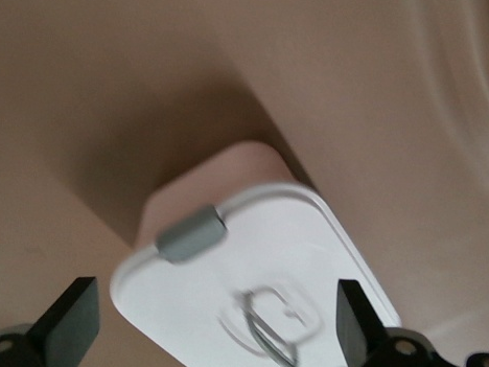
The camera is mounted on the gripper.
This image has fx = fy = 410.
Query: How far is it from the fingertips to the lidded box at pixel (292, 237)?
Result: ~23.6 cm
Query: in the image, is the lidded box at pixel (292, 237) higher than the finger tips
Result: yes
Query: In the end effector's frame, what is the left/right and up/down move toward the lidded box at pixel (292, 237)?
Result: 5.8 cm right, 4.5 cm down
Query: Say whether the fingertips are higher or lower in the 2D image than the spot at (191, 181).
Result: lower
